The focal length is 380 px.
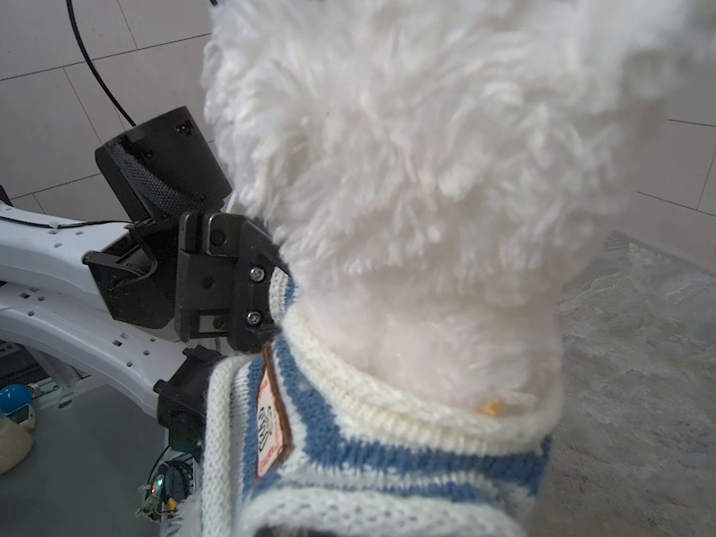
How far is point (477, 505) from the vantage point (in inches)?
2.83

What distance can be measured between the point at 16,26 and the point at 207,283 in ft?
1.775

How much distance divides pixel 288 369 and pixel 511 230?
0.197ft

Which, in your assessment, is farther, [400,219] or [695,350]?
[695,350]

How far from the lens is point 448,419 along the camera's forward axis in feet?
0.243

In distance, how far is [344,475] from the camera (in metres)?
0.073

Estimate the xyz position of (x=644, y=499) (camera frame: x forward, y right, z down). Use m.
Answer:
(0.358, 0.281, 0.212)

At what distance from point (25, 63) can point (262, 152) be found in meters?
0.641

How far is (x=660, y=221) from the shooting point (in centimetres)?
66.8

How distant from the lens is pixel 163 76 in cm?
57.4

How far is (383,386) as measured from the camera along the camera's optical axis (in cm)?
7.8

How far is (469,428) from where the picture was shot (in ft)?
0.243

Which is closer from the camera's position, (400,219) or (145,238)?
(400,219)

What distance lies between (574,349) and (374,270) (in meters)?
0.544

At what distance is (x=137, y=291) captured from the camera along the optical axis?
28.4 centimetres

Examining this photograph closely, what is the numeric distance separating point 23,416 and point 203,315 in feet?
2.049

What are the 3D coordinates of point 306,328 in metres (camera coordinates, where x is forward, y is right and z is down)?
(0.092, -0.012, 0.014)

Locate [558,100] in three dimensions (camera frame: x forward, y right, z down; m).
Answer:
(0.060, 0.032, -0.024)

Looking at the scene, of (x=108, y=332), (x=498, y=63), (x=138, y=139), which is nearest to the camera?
(x=498, y=63)

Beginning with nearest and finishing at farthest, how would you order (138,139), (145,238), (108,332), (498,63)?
(498,63) < (138,139) < (145,238) < (108,332)

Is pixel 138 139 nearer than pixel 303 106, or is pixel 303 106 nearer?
pixel 303 106

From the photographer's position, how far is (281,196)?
0.082 m
